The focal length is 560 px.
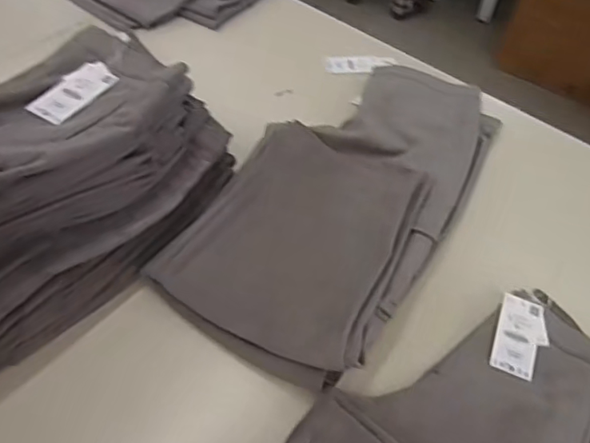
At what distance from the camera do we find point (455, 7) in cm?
264.1

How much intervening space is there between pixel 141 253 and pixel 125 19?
24.42 inches

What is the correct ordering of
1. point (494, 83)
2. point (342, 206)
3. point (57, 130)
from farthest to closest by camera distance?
point (494, 83) → point (342, 206) → point (57, 130)

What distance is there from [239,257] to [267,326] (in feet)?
0.35

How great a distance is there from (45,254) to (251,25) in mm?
760

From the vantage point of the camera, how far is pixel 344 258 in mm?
781

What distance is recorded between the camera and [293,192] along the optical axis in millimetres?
879

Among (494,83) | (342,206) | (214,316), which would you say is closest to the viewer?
(214,316)

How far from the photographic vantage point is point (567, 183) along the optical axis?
1.03 metres

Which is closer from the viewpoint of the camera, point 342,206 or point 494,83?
point 342,206

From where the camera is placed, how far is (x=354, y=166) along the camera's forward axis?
0.91 meters

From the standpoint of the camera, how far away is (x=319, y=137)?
93.2 centimetres

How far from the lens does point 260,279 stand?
77.3 cm

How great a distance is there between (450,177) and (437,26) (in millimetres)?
2020

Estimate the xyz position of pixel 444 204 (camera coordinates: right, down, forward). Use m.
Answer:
(0.228, -0.026, 0.858)

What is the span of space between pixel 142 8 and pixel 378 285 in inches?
32.41

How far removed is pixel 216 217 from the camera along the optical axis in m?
0.83

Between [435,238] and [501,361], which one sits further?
[435,238]

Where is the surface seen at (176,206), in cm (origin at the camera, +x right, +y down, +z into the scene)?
(-16.6, -2.1, 79.6)

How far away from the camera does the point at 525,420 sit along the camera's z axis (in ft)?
2.25

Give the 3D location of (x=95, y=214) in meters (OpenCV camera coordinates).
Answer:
(-0.262, -0.009, 0.750)
